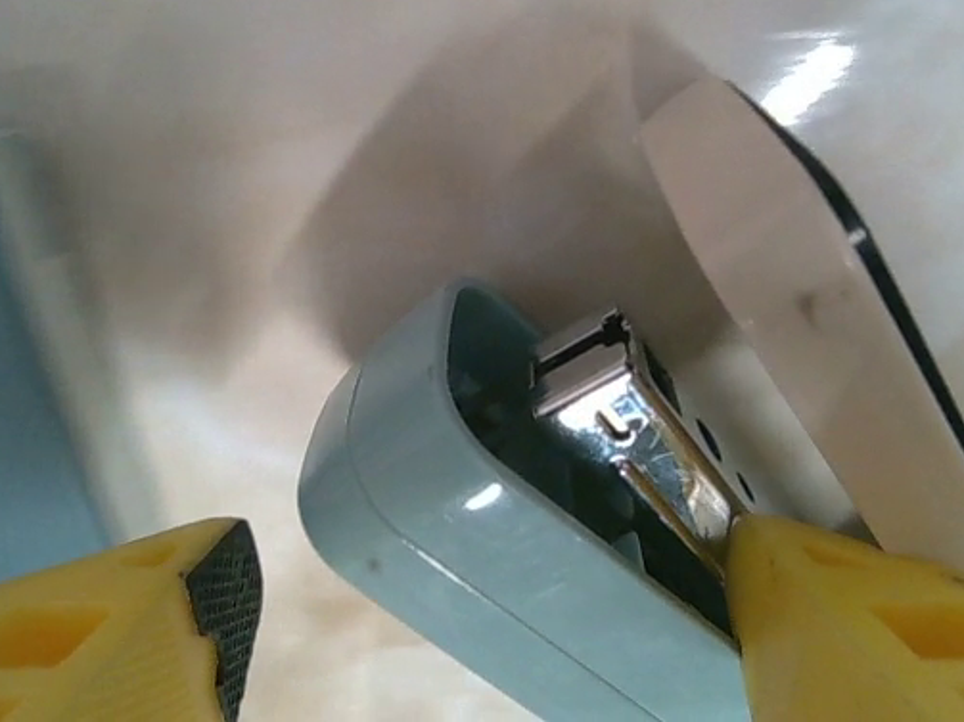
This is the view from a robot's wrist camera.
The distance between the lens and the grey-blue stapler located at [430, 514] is 7.9 centimetres.
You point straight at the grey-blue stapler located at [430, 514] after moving 0.6 centimetres left and 1.5 centimetres up.
